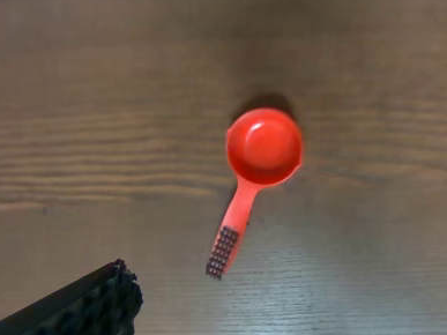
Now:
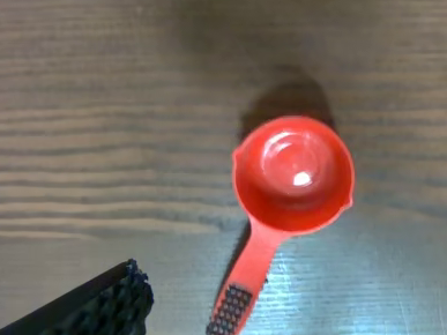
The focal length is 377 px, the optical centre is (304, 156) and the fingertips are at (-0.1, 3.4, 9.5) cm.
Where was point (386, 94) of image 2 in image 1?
[328, 100]
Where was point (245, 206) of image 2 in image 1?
[233, 168]
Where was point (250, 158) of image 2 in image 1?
[236, 137]
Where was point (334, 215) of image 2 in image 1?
[291, 172]
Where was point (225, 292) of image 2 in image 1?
[220, 233]
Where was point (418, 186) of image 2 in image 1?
[354, 162]
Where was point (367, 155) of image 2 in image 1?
[317, 141]
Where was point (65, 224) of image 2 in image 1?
[113, 190]
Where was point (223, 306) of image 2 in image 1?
[218, 245]
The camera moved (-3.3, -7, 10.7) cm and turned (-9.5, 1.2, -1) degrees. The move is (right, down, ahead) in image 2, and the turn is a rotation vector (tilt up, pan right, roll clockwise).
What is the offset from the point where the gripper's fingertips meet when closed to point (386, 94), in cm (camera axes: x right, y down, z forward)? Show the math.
Same point in image 1: (328, 100)
Lens distortion: small
Without the rotation = (328, 100) rotated by (9.5, -1.2, 1) degrees = (322, 34)
Disparity in x = 322 − 386 = -64 px
Pixels from centre = 322 − 304 = 18 px
Depth = (focal length × move right − pixels from centre × move ahead) ÷ disparity = (377 × (-3.3) − 18 × 10.7) ÷ (-64) = (-1244.1 − 192.6) ÷ (-64) = -1436.7 ÷ (-64) = 22.4 cm
Right of the camera = (x − centre x) × depth ÷ focal length = (386 − 304) × 22.4 ÷ 377 = 4.9 cm
Down from the camera = (y − centre y) × depth ÷ focal length = (94 − 156) × 22.4 ÷ 377 = -3.7 cm
Offset = (right, down, depth) − fingertips = (4.9, -3.7, 22.4) − (-0.1, 3.4, 9.5) = (5.0, -7.1, 12.9) cm
If I closed now, would that point be between the fingertips? no
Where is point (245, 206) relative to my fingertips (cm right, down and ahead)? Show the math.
Same point in image 1: (233, 168)
Lens distortion: small
Without the rotation = (233, 168) rotated by (9.5, -1.2, 1) degrees = (224, 104)
Disparity in y = 104 − 206 = -102 px
Pixels from centre = 104 − 156 = -52 px
Depth = (focal length × move down − pixels from centre × move ahead) ÷ disparity = (377 × (-7) − (-52) × 10.7) ÷ (-102) = (-2639 − (-556.4)) ÷ (-102) = -2082.6 ÷ (-102) = 20.4 cm
Right of the camera = (x − centre x) × depth ÷ focal length = (245 − 304) × 20.4 ÷ 377 = -3.2 cm
Down from the camera = (y − centre y) × depth ÷ focal length = (206 − 156) × 20.4 ÷ 377 = 2.7 cm
Offset = (right, down, depth) − fingertips = (-3.2, 2.7, 20.4) − (-0.1, 3.4, 9.5) = (-3.1, -0.7, 10.9) cm
If I closed now, would that point be between the fingertips? no
